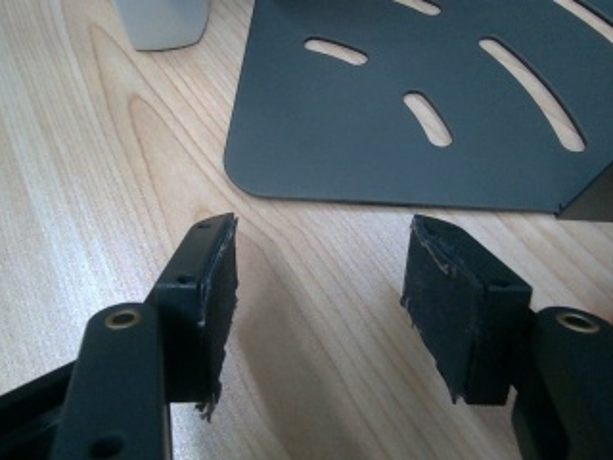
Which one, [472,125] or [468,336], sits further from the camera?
[472,125]

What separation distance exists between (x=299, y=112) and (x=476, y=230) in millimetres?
70

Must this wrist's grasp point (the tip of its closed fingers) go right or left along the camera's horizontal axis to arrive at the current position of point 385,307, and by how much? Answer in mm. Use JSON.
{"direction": "right", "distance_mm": 20}

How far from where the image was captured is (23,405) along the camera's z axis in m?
0.060

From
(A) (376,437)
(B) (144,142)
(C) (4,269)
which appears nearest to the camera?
(A) (376,437)

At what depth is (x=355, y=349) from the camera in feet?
0.361

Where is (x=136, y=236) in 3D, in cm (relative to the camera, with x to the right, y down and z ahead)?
(-5.3, 0.2, 12.6)

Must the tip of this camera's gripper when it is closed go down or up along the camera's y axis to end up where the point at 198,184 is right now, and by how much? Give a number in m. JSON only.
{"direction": "up", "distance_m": 0.021}

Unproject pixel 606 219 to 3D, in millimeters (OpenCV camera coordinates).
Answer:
(86, -3, 125)

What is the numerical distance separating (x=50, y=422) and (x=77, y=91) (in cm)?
13.5

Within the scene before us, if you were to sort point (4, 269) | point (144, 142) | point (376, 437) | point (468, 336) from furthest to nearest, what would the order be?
point (144, 142), point (4, 269), point (376, 437), point (468, 336)

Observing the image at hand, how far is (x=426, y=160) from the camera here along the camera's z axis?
0.135 metres

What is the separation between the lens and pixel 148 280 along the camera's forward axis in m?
0.119

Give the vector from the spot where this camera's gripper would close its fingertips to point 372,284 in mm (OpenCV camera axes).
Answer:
(17, 9, 5)

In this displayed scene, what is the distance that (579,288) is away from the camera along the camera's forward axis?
117 millimetres

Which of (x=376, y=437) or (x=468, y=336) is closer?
(x=468, y=336)

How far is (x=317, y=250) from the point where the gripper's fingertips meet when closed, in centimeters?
1.0

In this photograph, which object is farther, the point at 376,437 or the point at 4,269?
the point at 4,269

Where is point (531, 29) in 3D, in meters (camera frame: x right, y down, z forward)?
(0.085, -0.076, 0.162)

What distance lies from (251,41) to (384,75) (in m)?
0.054

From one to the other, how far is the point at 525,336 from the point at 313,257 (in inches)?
2.50

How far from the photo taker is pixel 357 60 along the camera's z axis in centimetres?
15.8

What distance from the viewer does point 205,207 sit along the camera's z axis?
0.427 ft

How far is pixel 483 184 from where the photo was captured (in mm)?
131

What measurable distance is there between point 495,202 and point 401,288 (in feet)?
0.131

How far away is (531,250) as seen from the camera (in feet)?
0.400
